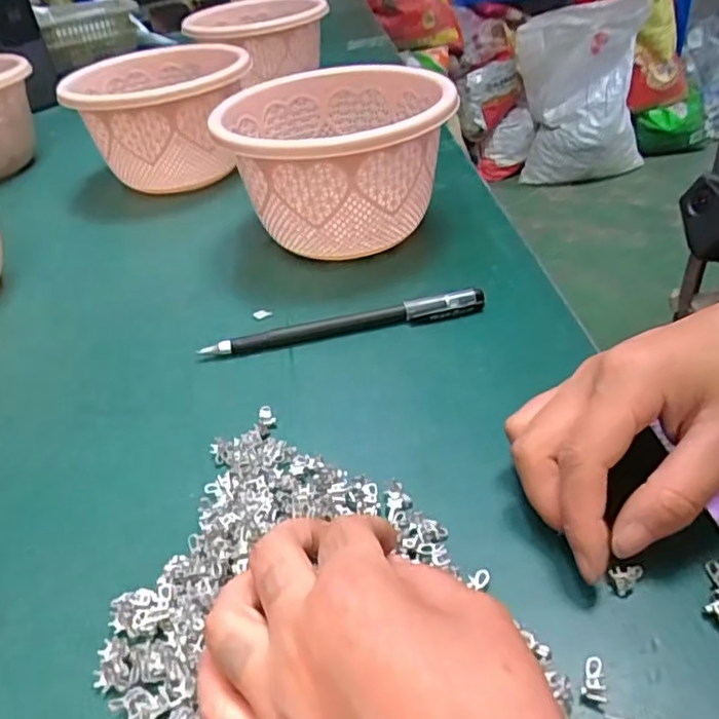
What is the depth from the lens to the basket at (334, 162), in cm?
41.7
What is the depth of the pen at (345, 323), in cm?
35.0
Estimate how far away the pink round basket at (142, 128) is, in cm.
53.3
